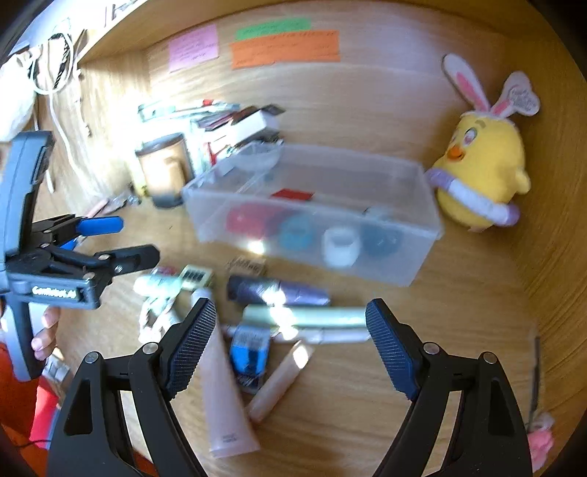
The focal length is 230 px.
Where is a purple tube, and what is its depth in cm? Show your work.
Pixel: (293, 291)
Edges: (227, 288), (329, 299)
Apparent size = √((329 − 227)² + (299 − 288)²) = 103 px
Actual size ≈ 8.7 cm
Depth = focal length × actual size / apparent size = 230 × 8.7 / 103 = 19.4 cm
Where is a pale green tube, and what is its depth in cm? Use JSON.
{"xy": [319, 316], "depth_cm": 17.4}
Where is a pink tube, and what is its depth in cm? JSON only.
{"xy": [223, 403], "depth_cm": 11.5}
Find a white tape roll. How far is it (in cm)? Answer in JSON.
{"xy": [340, 247], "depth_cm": 19.9}
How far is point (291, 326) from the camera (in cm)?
17.3
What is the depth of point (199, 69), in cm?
35.1
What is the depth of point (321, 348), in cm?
16.5
